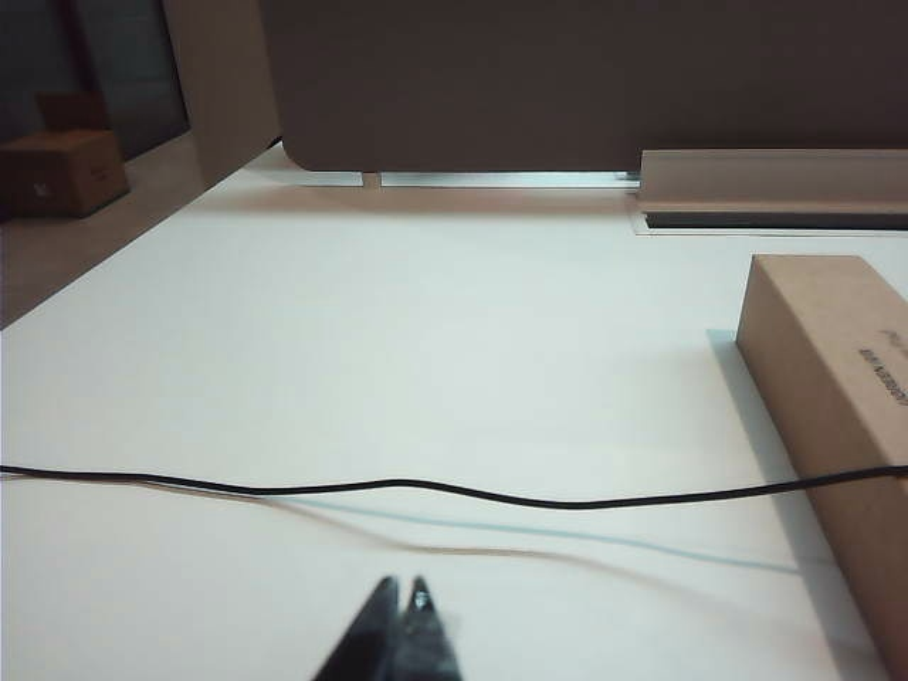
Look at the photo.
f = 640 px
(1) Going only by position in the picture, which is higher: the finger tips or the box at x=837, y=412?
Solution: The box at x=837, y=412.
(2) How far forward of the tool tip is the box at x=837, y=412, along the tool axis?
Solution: 17.4 cm.
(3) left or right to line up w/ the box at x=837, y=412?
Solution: Right.
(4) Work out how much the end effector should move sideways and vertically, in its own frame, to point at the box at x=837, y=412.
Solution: Right by 17.3 cm, then down by 8.8 cm.
